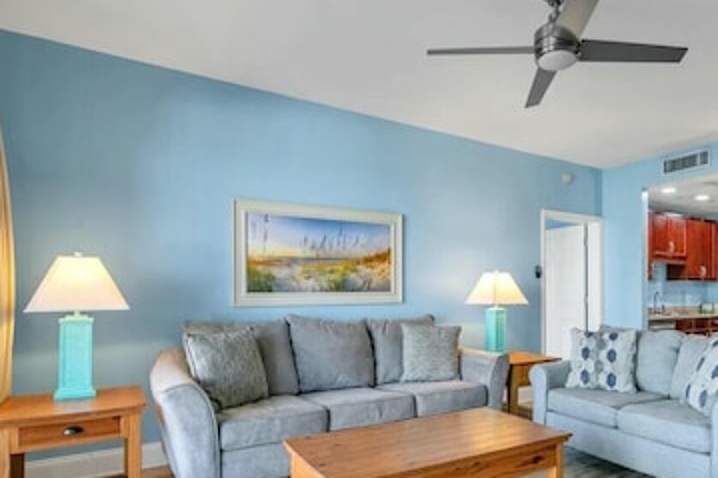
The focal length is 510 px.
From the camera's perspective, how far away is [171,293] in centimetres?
376

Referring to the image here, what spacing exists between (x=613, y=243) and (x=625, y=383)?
8.89 ft

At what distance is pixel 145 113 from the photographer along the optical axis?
384cm

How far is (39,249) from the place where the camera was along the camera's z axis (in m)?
3.50

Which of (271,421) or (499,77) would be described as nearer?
(271,421)

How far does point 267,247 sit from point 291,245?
0.18m

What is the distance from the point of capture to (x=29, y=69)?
3.61 meters

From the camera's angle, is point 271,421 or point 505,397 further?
point 505,397

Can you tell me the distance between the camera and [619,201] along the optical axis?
541 centimetres

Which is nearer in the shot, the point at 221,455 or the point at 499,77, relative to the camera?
the point at 221,455

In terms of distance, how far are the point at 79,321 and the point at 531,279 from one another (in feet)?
12.7

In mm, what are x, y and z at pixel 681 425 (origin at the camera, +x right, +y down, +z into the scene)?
(1750, 1004, 2403)

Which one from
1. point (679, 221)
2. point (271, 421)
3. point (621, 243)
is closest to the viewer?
point (271, 421)

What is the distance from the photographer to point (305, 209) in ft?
13.7

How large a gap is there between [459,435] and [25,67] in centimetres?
326

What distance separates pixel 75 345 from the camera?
2965 mm

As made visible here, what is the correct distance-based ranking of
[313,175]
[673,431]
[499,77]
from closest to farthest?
[673,431] → [499,77] → [313,175]

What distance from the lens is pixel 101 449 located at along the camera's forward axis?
3.43m

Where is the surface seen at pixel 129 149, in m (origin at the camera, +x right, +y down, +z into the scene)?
(-1.39, -0.53, 3.76)

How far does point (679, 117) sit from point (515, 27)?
202 centimetres

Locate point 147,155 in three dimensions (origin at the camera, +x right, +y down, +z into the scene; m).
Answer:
(-1.30, -0.51, 3.80)

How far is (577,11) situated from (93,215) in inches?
119

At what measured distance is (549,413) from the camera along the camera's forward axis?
3.38 meters
